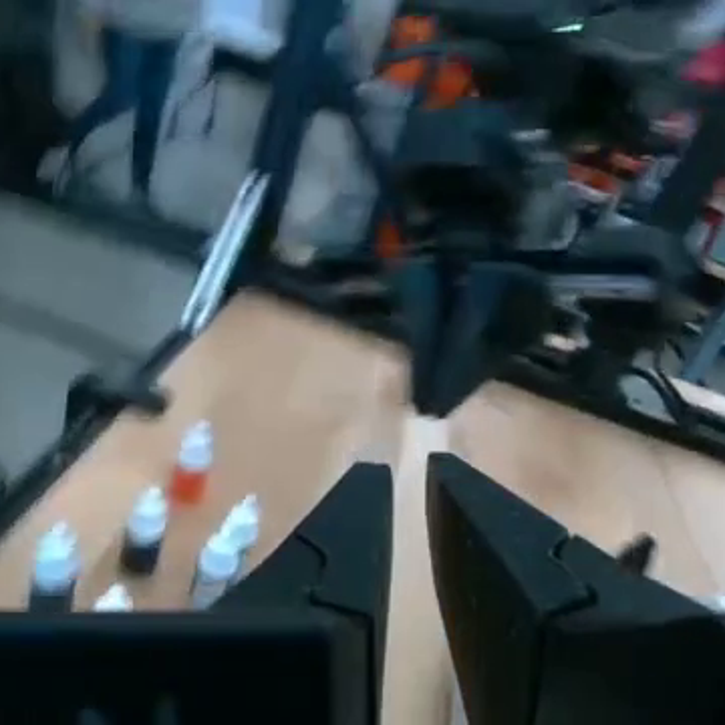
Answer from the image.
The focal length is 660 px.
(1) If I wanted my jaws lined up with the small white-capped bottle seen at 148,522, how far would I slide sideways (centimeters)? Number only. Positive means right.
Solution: -10.3
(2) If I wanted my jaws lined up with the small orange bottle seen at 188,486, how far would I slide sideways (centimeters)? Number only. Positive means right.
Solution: -9.8
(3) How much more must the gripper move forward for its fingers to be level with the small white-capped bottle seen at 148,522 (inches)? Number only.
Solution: 6.4
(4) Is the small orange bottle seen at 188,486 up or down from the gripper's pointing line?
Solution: down
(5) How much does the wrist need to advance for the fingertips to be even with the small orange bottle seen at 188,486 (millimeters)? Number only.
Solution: 220
